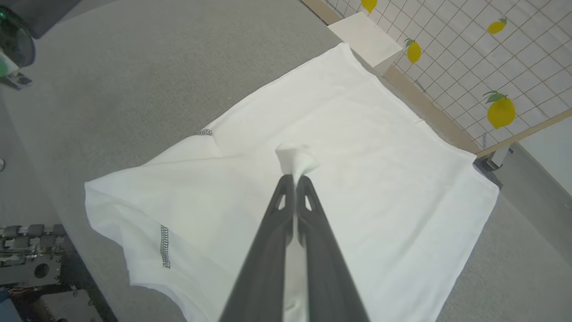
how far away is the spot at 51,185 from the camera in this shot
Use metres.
Somewhere near 0.24m.
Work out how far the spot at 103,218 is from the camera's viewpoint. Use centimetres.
22cm.
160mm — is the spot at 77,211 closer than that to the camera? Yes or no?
No
